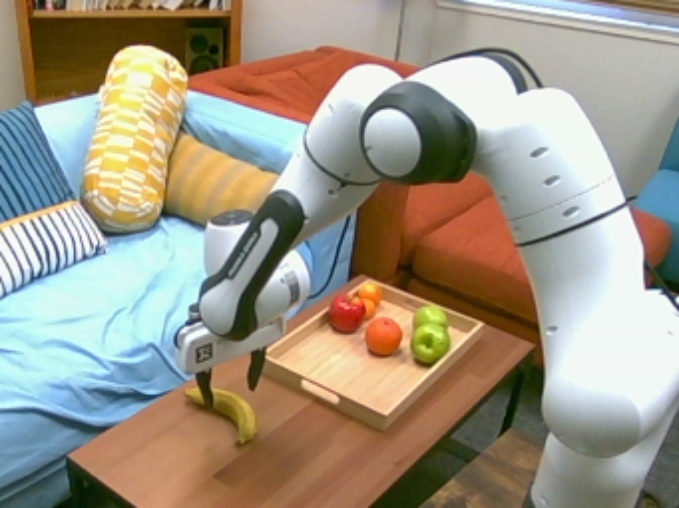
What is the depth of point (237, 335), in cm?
110.1
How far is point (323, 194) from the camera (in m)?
0.959
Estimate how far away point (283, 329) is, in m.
1.338
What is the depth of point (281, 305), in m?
1.127
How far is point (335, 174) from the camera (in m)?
0.940
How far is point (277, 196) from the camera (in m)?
0.976
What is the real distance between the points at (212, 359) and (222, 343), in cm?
3.1
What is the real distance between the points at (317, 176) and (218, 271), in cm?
28.0
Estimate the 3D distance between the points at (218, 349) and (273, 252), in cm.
31.1
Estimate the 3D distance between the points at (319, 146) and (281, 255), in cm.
14.4
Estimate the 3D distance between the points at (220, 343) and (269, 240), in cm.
31.2
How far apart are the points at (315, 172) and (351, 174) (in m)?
0.043
